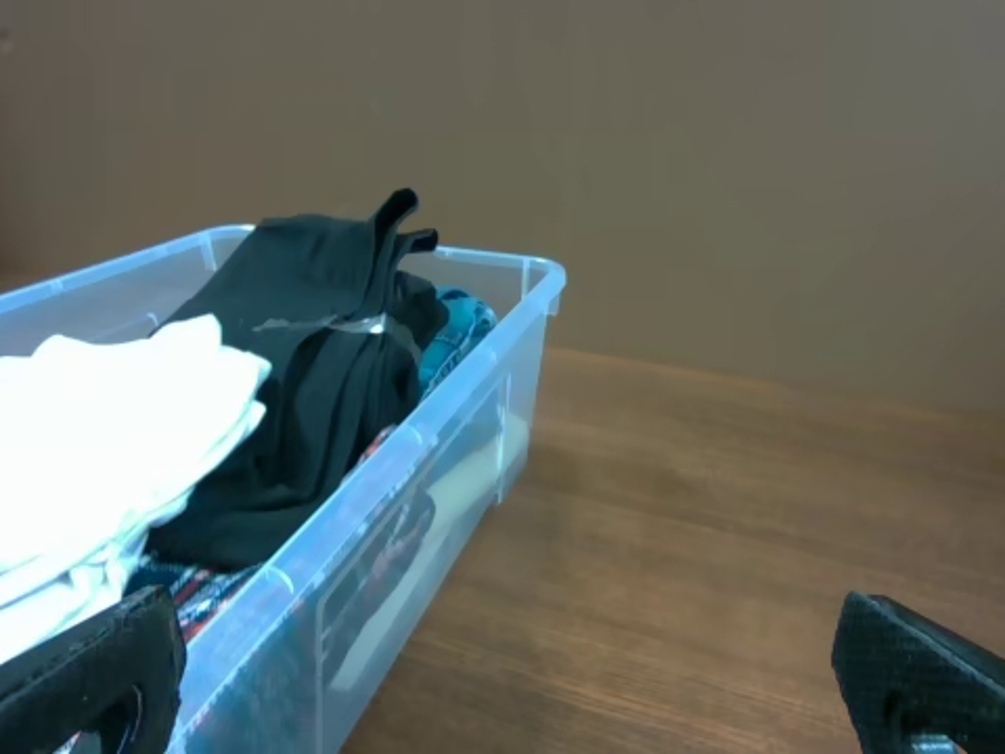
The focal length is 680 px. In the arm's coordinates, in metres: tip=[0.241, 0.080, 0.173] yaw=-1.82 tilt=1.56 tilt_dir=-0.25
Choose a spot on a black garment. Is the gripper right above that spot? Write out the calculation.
Black garment: pixel (310, 275)
Where the gripper would land: below the image
Offset right in the image ≈ -0.137 m
Offset up in the image ≈ 0.341 m
Image right, in the arm's axes = (cos(yaw), sin(yaw)) = (cos(-1.82), sin(-1.82)) = (-0.247, -0.969)
Image up, in the arm's axes = (-sin(yaw), cos(yaw)) = (0.969, -0.247)
Move = offset right * image right + offset up * image up = -0.137 * (-0.247, -0.969) + 0.341 * (0.969, -0.247) = (0.364, 0.049) m
Goal = tip + move = (0.241, 0.080) + (0.364, 0.049) = (0.605, 0.129) m
Distance to move = sqrt(0.364^2 + 0.049^2) = 0.367 m
Lined up (within 0.02 m)? 0.367 >= 0.02, so no
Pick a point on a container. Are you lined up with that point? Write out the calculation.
Container: pixel (292, 656)
Where the gripper would land: below the image
Offset right in the image ≈ -0.066 m
Offset up in the image ≈ 0.074 m
Image right, in the arm's axes = (cos(yaw), sin(yaw)) = (cos(-1.82), sin(-1.82)) = (-0.247, -0.969)
Image up, in the arm's axes = (-sin(yaw), cos(yaw)) = (0.969, -0.247)
Move = offset right * image right + offset up * image up = -0.066 * (-0.247, -0.969) + 0.074 * (0.969, -0.247) = (0.088, 0.046) m
Goal = tip + move = (0.241, 0.080) + (0.088, 0.046) = (0.329, 0.126) m
Distance to move = sqrt(0.088^2 + 0.046^2) = 0.099 m
Lined up (within 0.02 m)? 0.099 >= 0.02, so no
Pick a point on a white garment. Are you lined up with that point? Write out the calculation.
White garment: pixel (21, 482)
Where the gripper would land: below the image
Offset right in the image ≈ -0.180 m
Offset up in the image ≈ 0.130 m
Image right, in the arm's axes = (cos(yaw), sin(yaw)) = (cos(-1.82), sin(-1.82)) = (-0.247, -0.969)
Image up, in the arm's axes = (-sin(yaw), cos(yaw)) = (0.969, -0.247)
Move = offset right * image right + offset up * image up = -0.180 * (-0.247, -0.969) + 0.130 * (0.969, -0.247) = (0.170, 0.142) m
Goal = tip + move = (0.241, 0.080) + (0.170, 0.142) = (0.411, 0.222) m
Distance to move = sqrt(0.170^2 + 0.142^2) = 0.222 m
Lined up (within 0.02 m)? 0.222 >= 0.02, so no
